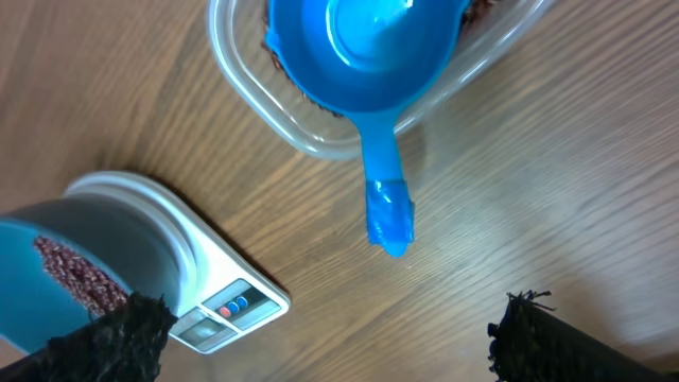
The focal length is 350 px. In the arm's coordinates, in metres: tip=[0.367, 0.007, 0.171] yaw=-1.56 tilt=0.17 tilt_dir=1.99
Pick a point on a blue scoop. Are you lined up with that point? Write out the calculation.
Blue scoop: at (364, 49)
Going straight down, the gripper lands at: (368, 164)
Offset right in the picture ≈ -0.006 m
Offset up in the picture ≈ 0.054 m
Picture right, in the arm's axes = (cos(yaw), sin(yaw)) = (cos(-1.56), sin(-1.56)) = (0.011, -1.000)
Picture up, in the arm's axes = (-sin(yaw), cos(yaw)) = (1.000, 0.011)
Move = offset right × picture right + offset up × picture up = -0.006 × (0.011, -1.000) + 0.054 × (1.000, 0.011) = (0.054, 0.007) m
Target = tip + move = (0.367, 0.007) + (0.054, 0.007) = (0.421, 0.014) m
Length of the move = √(0.054² + 0.007²) = 0.054 m
Lined up (within 0.02 m)? 0.054 ≥ 0.02, so no
